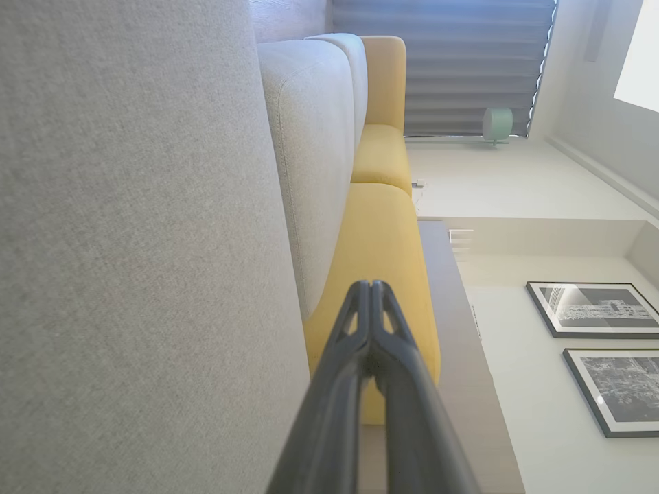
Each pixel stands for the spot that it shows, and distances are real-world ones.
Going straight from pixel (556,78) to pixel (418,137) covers 1.45 m.
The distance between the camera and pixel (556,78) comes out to 3.10 m.
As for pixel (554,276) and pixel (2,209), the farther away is pixel (554,276).
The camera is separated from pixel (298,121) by 0.62 m.
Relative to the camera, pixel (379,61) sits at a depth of 2.62 m.
